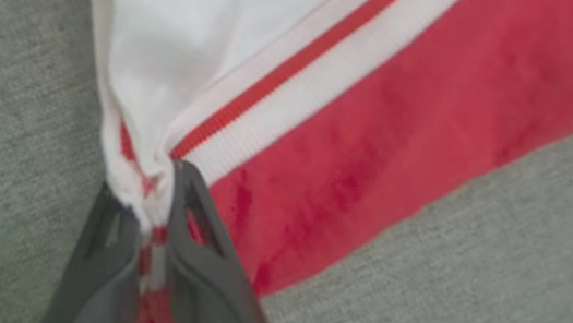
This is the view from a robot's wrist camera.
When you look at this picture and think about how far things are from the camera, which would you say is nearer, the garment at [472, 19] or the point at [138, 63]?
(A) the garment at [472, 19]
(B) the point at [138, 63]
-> (B)
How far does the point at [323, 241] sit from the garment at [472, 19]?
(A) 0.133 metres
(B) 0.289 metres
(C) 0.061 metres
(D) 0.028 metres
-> (C)
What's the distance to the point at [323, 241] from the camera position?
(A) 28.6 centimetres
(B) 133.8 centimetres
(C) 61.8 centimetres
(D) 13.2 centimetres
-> (D)
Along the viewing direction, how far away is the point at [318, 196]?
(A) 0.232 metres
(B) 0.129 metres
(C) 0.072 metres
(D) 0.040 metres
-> (B)
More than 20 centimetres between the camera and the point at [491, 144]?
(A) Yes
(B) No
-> (B)
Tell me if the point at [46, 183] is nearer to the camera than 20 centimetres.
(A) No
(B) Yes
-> (B)
